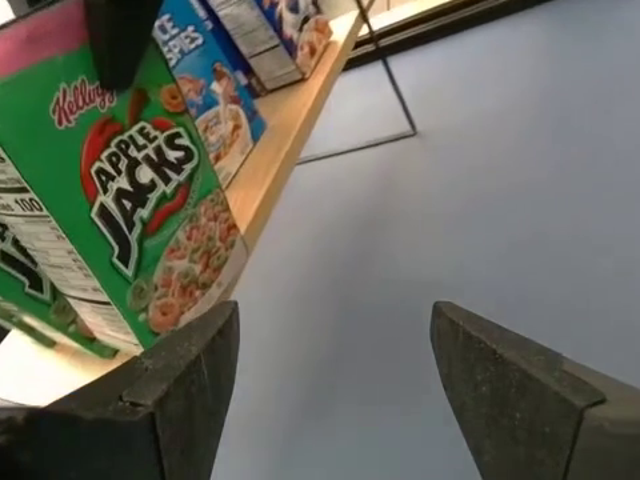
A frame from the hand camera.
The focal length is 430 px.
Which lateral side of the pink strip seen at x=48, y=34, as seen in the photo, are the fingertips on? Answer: right
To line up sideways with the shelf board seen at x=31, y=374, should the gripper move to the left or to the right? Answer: left
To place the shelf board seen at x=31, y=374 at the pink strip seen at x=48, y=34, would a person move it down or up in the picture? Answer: up
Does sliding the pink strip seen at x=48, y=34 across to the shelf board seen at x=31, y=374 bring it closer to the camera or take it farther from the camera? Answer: farther
